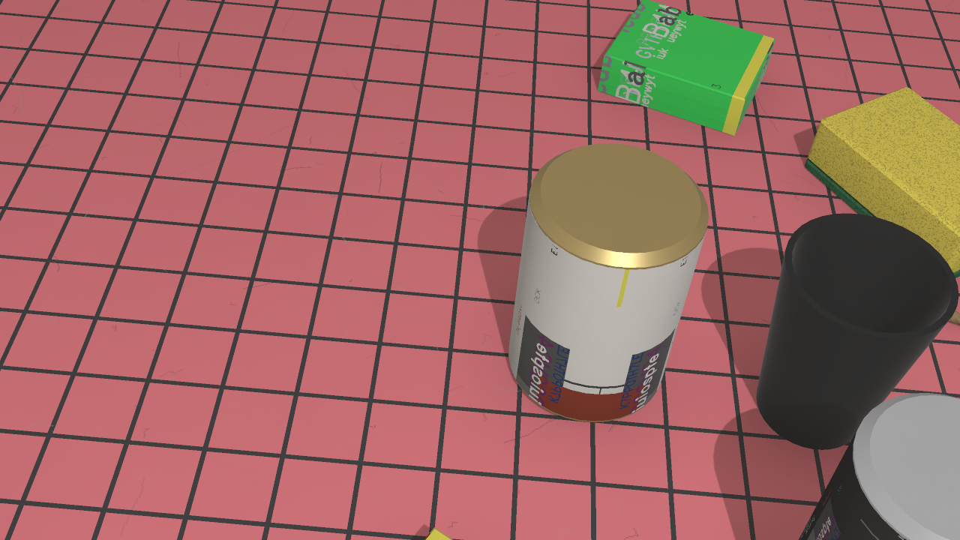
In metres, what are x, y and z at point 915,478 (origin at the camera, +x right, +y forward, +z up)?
(0.138, 0.354, -0.066)

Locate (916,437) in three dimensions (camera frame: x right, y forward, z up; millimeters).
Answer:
(143, 365, -55)

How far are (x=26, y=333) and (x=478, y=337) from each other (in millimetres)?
214

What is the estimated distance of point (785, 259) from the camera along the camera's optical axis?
0.462m

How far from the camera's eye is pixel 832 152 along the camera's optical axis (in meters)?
0.621

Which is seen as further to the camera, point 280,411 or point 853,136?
point 853,136

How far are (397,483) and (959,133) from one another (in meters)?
0.373

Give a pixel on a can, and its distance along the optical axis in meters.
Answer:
[603,279], 0.438 meters

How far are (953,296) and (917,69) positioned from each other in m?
0.318

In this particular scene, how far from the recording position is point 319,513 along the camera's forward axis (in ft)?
1.538

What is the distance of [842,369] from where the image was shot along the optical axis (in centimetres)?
45.7

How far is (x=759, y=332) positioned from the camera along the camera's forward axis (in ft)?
1.823

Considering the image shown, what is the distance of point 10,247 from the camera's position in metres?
0.562

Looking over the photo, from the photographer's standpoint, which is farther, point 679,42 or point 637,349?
point 679,42

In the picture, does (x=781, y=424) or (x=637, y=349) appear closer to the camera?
(x=637, y=349)

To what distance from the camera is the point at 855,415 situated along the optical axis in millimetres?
485

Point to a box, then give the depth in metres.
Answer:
(686, 66), 0.661 metres

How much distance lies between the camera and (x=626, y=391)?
49.3 cm

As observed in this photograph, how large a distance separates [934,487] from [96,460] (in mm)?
335
